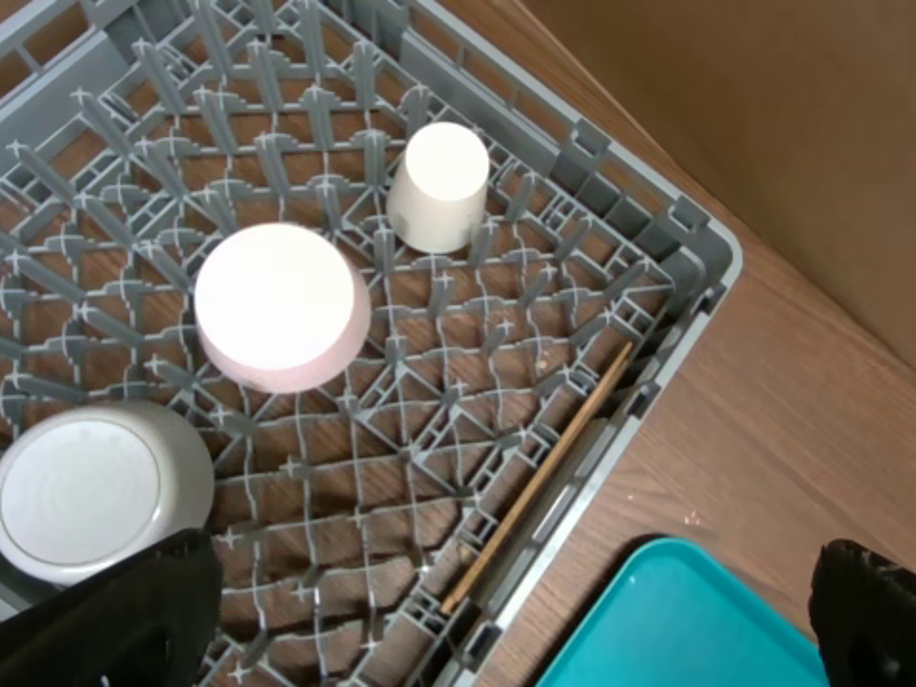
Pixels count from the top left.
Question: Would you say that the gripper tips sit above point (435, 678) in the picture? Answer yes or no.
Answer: Yes.

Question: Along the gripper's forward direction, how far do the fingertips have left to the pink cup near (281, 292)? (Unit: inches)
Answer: 11.9 inches.

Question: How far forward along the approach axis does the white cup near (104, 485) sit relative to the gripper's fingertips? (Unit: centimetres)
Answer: 20.9 centimetres.

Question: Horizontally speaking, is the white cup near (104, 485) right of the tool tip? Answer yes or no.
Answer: No.

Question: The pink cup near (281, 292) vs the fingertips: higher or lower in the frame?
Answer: Higher.

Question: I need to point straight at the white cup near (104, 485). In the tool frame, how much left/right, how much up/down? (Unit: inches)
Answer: 9.3 inches left, 6.1 inches down.

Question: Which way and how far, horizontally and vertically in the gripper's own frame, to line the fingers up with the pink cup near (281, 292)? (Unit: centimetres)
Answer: 15.3 centimetres left, 7.4 centimetres down.

